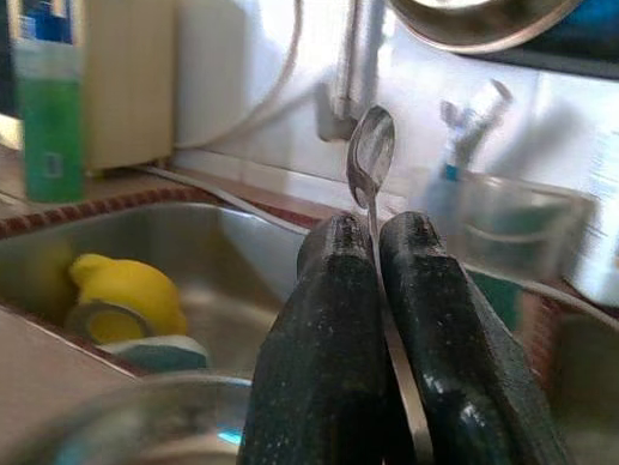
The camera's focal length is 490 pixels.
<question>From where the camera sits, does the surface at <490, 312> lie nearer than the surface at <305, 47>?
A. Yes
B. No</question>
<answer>A. Yes</answer>
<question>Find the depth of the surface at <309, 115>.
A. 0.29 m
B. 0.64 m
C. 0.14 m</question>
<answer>B. 0.64 m</answer>
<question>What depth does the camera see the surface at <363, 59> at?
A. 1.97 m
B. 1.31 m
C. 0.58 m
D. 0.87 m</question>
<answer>C. 0.58 m</answer>
